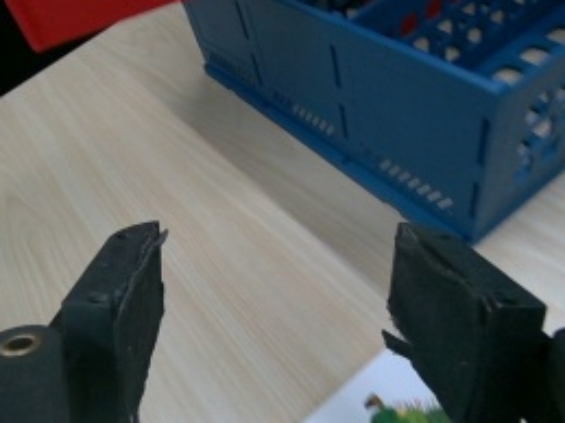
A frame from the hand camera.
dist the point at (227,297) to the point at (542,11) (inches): 10.4
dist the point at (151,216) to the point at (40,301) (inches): 3.3
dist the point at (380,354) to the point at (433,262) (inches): 5.5
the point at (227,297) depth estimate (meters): 0.248
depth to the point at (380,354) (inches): 8.4
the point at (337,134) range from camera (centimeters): 27.6
